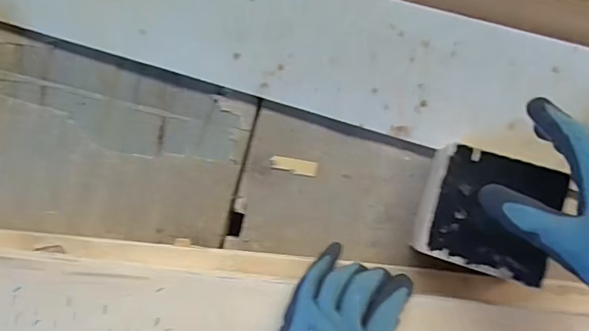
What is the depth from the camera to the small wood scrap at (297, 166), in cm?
45.8
